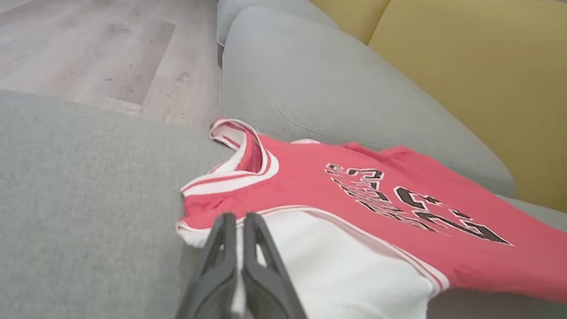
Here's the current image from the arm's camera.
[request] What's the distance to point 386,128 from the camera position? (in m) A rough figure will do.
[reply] 0.67
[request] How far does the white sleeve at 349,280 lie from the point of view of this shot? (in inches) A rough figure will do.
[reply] 6
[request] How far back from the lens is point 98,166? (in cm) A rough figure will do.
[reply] 26
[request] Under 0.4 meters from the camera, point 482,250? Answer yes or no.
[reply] Yes.
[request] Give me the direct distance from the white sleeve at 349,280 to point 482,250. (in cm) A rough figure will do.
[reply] 14
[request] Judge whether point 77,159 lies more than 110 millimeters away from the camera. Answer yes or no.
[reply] Yes.
